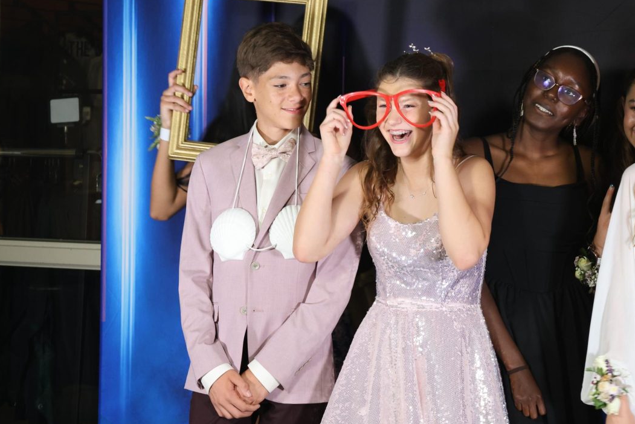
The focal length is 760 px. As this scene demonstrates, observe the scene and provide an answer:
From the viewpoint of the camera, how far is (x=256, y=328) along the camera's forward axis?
2606mm

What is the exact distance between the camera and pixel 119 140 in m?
3.31

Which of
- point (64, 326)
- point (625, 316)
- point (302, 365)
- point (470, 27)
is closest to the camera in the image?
point (625, 316)

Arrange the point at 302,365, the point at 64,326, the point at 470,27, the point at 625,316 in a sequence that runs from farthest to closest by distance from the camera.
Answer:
the point at 64,326 → the point at 470,27 → the point at 302,365 → the point at 625,316

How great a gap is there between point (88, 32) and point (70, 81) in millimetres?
272

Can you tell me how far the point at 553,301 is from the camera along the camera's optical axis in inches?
108

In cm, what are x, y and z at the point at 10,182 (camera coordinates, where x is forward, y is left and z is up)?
(395, 158, 15)

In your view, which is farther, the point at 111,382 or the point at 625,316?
the point at 111,382

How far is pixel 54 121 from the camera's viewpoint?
12.9 ft

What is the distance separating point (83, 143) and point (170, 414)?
1435 mm

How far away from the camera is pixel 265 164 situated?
275 centimetres

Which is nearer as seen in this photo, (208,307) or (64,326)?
(208,307)

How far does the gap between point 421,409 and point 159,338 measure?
60.7 inches

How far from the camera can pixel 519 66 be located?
10.4 ft

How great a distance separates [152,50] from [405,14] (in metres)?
1.09

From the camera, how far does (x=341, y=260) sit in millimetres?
2580

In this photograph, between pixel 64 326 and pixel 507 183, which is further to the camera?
pixel 64 326

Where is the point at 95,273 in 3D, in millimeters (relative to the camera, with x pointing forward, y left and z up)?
(3941, 1143, -317)

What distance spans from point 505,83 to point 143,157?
5.18 feet

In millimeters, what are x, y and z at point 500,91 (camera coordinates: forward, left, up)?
(3185, -771, 509)

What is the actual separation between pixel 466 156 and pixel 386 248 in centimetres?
38

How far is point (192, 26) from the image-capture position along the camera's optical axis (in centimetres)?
306

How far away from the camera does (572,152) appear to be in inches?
114
